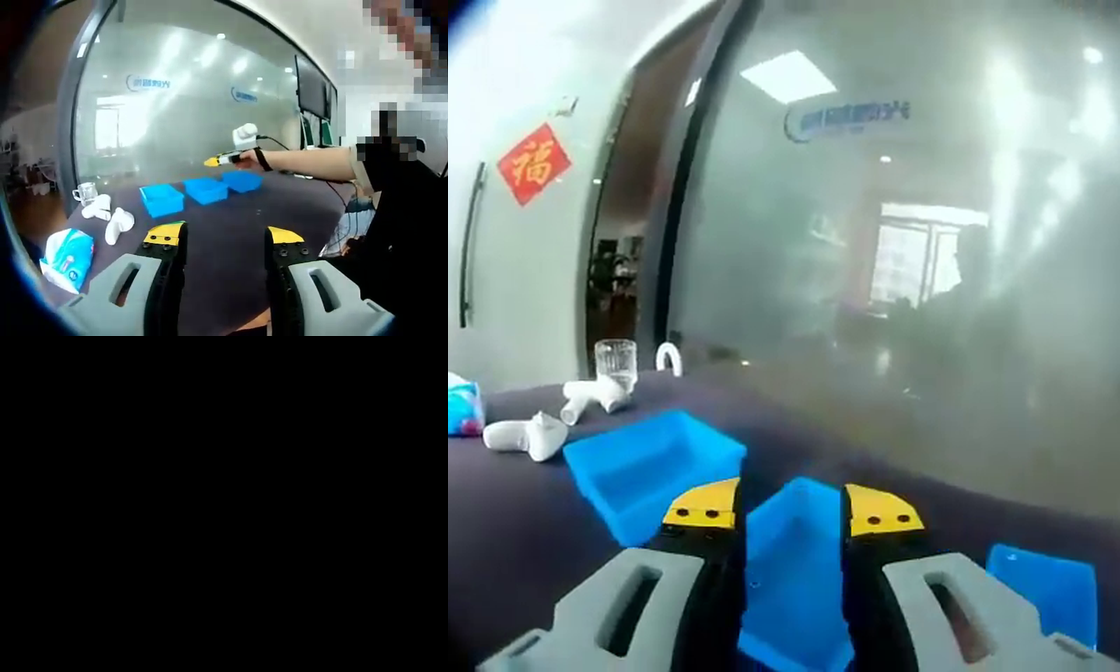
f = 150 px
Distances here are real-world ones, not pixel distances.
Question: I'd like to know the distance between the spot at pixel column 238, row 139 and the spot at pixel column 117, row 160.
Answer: About 57.1cm.

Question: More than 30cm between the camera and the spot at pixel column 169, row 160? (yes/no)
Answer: Yes.

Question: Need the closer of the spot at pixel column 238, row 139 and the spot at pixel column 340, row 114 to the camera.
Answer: The spot at pixel column 238, row 139.

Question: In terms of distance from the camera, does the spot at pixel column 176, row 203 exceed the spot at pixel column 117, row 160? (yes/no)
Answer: No.

